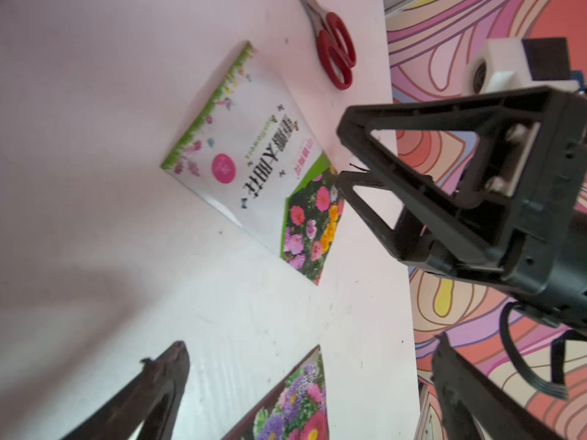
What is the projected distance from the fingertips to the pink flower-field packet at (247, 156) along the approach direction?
9.5 centimetres
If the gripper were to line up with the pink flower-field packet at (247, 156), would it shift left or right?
left
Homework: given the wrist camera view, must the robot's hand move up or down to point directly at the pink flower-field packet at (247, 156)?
up
